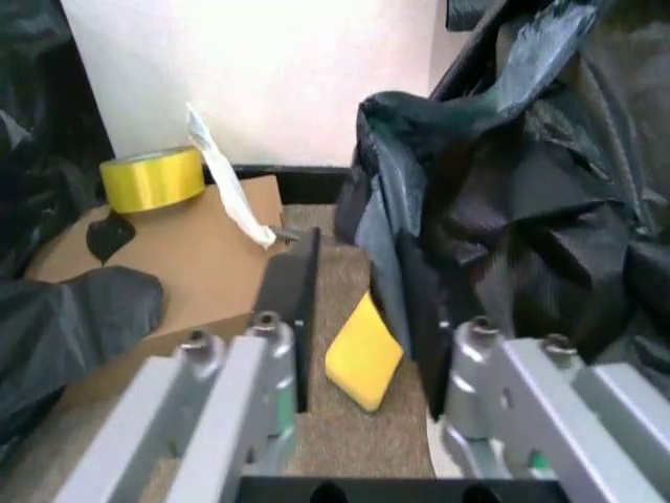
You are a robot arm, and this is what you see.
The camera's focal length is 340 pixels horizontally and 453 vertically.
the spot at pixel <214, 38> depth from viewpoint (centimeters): 41.9
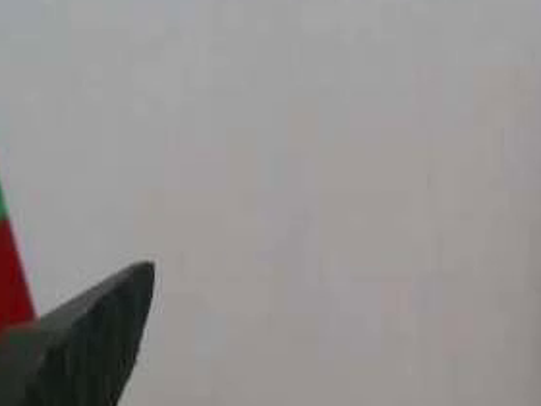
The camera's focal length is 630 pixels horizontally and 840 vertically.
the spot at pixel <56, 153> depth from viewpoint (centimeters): 52.2
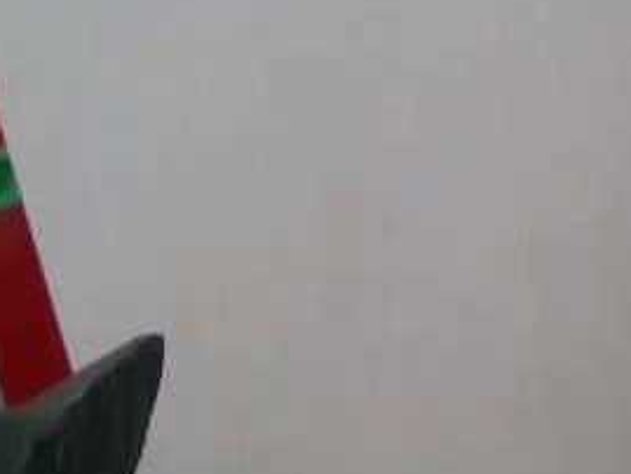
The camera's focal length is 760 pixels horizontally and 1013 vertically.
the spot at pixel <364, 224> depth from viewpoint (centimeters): 50.5
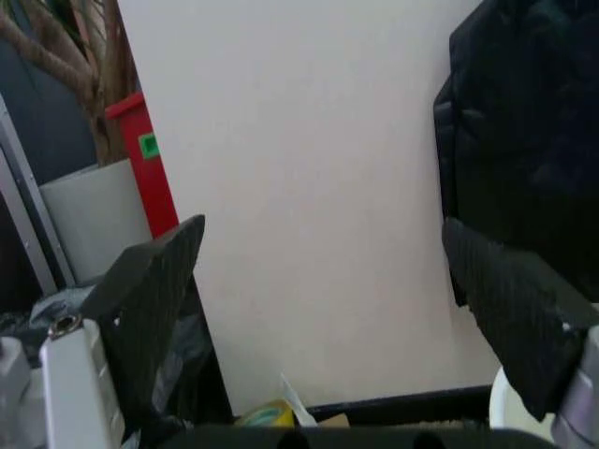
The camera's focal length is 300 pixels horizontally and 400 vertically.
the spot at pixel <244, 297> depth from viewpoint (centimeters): 57.6
